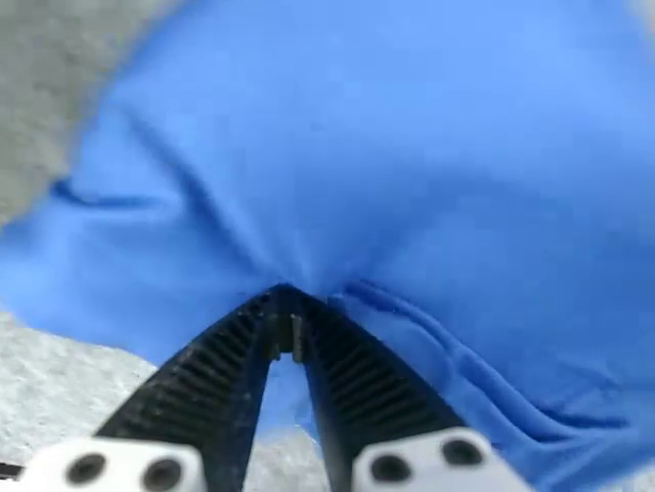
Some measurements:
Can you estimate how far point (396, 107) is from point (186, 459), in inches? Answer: 3.4 in
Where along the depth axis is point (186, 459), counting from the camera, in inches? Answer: 2.9 in
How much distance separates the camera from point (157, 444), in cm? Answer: 8.0 cm
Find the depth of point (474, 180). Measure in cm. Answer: 12.1 cm
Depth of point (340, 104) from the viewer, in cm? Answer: 11.3 cm
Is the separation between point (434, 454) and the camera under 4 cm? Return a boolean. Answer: False
